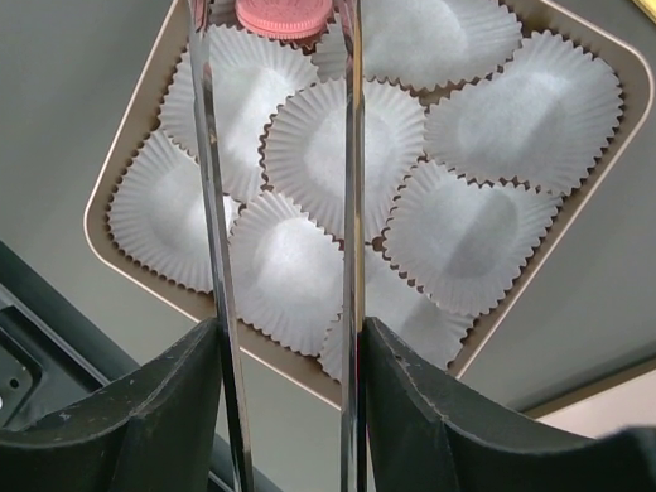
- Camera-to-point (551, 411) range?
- It's roughly 0.261 m from the lens.
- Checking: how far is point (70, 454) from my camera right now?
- Roughly 0.046 m from the viewpoint.
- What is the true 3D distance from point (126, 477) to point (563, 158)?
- Somewhere around 0.213 m.
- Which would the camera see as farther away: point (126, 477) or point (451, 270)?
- Point (451, 270).
